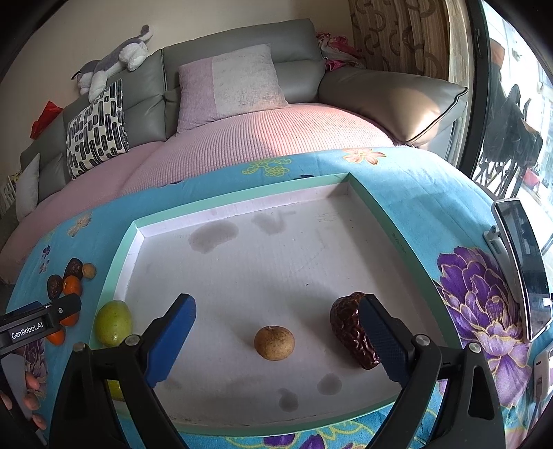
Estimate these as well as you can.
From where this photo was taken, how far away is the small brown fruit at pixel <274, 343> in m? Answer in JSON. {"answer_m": 0.124}
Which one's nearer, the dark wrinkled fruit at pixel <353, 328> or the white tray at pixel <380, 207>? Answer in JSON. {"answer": "dark wrinkled fruit"}
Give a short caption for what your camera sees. Gripper over a tray with fruit
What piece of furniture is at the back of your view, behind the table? a sofa
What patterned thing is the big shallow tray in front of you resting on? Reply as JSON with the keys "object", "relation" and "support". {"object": "tray", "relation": "on", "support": "blue floral tablecloth"}
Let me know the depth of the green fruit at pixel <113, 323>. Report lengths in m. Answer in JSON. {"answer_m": 0.134}
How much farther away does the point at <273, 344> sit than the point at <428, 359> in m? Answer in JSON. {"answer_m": 0.072}
